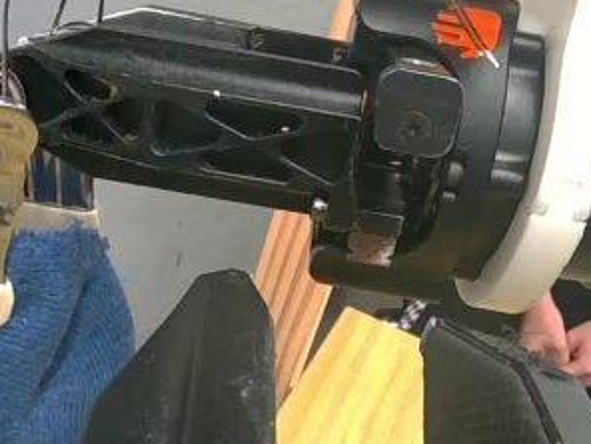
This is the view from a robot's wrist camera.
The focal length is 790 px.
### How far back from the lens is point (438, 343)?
9.8 centimetres.

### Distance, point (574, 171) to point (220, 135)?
5.8 centimetres.

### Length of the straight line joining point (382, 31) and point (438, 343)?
5.5 centimetres.

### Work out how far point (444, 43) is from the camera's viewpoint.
12.8 centimetres.

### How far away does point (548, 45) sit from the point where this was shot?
13.2 centimetres.

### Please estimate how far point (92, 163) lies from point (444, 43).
6.0 centimetres.

